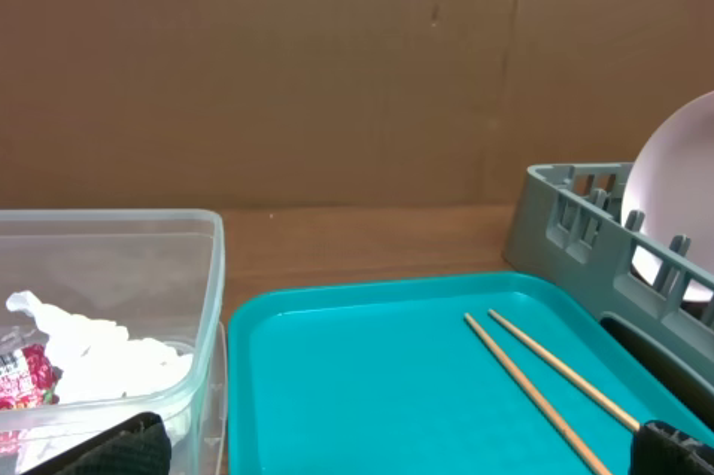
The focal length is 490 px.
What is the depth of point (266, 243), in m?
0.52
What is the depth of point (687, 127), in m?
0.44
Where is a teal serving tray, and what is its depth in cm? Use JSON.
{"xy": [392, 440], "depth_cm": 30.3}
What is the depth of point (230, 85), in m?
0.52
